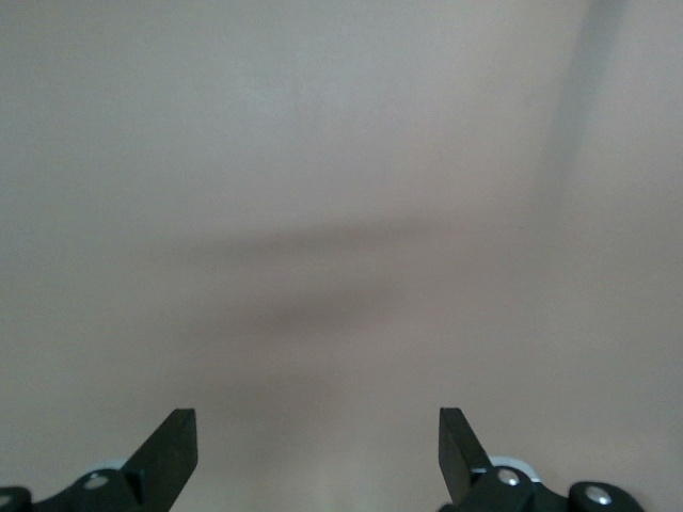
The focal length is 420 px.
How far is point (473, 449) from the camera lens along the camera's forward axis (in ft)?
0.392

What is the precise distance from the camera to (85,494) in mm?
96

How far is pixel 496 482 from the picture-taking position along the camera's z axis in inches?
4.03

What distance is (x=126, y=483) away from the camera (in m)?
0.104
